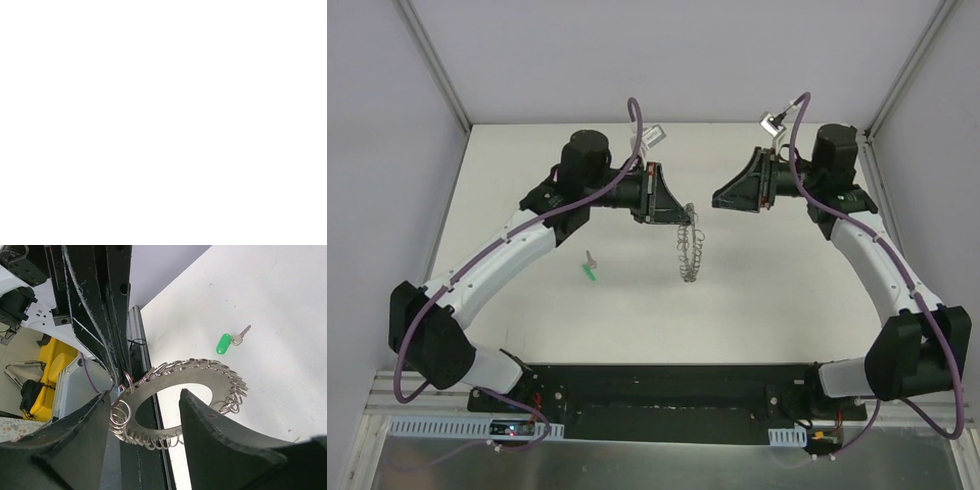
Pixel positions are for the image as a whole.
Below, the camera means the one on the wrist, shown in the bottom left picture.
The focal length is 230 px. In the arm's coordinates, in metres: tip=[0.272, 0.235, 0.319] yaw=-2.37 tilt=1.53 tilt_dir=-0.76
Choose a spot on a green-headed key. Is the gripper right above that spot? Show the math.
Green-headed key: at (224, 343)
Where the gripper would land: (287, 467)
Offset right in the picture ~ -0.039 m
Offset up in the picture ~ 0.258 m
Picture right, in the arm's axes = (cos(yaw), sin(yaw)) = (cos(-2.37), sin(-2.37)) = (-0.717, -0.697)
Picture up, in the arm's axes = (-sin(yaw), cos(yaw)) = (0.697, -0.717)
Move = offset right * picture right + offset up * picture up = -0.039 * (-0.717, -0.697) + 0.258 * (0.697, -0.717) = (0.208, -0.158) m
New position = tip + move = (0.272, 0.235) + (0.208, -0.158) = (0.480, 0.077) m
Length of the move = sqrt(0.208**2 + (-0.158)**2) = 0.261 m
Lined up (within 0.02 m)? 0.261 >= 0.02, so no
